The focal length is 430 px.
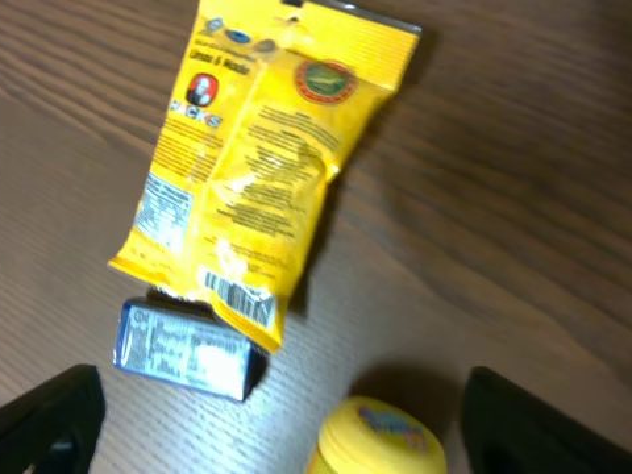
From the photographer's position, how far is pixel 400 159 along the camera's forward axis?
8.90 inches

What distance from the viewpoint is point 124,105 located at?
250 millimetres

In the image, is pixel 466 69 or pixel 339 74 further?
pixel 466 69

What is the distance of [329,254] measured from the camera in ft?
0.756

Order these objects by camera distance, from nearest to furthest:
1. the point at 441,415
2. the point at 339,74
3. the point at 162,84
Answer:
the point at 339,74, the point at 441,415, the point at 162,84

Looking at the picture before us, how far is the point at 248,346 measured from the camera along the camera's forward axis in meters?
0.213

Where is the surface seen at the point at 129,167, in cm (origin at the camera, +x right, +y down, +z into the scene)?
(-11.3, -4.2, 24.9)

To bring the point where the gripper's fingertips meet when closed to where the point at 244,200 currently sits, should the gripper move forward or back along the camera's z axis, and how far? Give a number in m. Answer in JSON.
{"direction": "forward", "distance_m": 0.104}

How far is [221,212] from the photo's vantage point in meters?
0.201

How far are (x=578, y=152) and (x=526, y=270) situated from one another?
0.201ft

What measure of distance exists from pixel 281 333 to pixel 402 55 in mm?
141

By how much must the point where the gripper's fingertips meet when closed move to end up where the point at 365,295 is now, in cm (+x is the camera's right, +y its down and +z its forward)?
(3.5, -0.3, 13.3)

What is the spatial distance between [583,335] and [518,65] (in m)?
0.134

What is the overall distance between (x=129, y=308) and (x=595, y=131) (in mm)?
250

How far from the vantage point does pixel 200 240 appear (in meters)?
0.206

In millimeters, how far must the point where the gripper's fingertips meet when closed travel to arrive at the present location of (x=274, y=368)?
145

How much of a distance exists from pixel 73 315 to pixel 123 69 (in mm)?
156

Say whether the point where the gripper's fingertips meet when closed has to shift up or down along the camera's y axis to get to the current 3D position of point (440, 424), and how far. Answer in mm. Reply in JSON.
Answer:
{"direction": "down", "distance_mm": 61}

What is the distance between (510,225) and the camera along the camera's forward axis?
0.217m

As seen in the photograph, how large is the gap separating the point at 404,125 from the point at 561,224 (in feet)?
0.291

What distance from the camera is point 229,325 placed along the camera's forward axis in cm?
21.8

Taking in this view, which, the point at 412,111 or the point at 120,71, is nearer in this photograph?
the point at 412,111

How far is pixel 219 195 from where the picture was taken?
0.201 metres

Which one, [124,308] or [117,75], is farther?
[117,75]

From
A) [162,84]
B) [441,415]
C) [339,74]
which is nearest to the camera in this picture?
[339,74]

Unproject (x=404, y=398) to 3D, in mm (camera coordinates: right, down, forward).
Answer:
(45, 83, 224)

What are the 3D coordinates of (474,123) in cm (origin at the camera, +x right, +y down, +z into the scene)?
(7.9, -5.7, 22.1)
